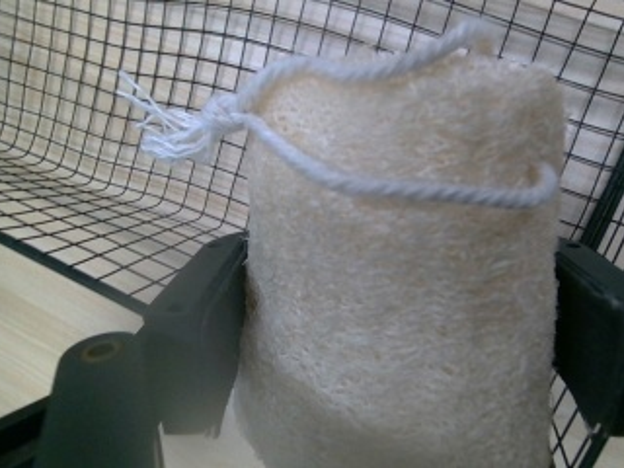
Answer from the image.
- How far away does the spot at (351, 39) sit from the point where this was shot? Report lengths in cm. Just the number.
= 19
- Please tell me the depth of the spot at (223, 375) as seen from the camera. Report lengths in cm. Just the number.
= 8
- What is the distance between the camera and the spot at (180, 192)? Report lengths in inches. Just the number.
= 9
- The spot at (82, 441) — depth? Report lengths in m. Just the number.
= 0.05
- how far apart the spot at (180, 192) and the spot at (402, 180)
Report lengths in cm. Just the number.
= 19
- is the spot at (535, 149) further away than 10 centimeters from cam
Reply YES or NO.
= NO.
